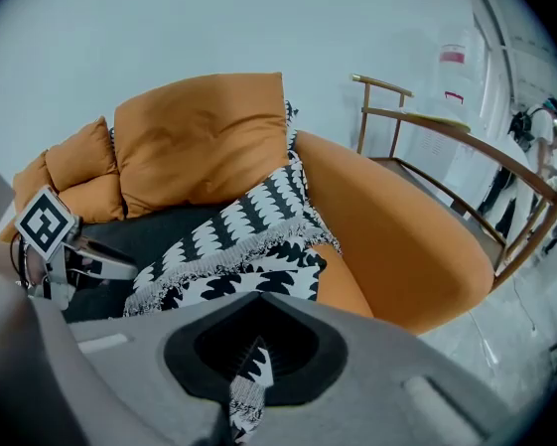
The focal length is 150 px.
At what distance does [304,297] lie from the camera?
0.177 meters

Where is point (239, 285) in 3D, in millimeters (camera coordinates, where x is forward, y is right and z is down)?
(182, -49, 81)

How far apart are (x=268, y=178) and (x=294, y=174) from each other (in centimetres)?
7.2

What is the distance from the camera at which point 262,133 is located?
13.17 inches

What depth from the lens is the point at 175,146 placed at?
0.970 ft

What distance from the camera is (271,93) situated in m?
0.323

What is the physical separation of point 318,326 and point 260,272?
15.5cm

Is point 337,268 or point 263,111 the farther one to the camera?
point 263,111

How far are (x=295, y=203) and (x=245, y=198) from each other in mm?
106

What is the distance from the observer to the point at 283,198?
31.2 cm

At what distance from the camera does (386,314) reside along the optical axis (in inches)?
7.58

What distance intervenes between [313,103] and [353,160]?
413mm

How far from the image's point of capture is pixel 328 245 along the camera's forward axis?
31.4 cm

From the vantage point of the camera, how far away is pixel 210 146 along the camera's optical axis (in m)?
0.319

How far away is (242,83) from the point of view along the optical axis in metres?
0.290

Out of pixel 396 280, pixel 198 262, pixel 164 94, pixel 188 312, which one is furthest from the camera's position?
pixel 164 94

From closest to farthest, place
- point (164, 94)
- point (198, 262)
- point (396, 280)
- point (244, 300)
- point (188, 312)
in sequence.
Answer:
1. point (188, 312)
2. point (244, 300)
3. point (396, 280)
4. point (198, 262)
5. point (164, 94)

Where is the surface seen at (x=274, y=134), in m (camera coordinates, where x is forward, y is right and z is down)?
(0.347, -0.007, -0.223)

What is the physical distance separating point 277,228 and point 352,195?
0.484 ft

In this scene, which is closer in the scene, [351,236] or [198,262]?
[198,262]

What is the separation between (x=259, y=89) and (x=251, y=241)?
38.0 centimetres

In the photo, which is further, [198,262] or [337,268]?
[337,268]

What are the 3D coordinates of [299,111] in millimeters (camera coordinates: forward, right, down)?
(509, 90, -434)
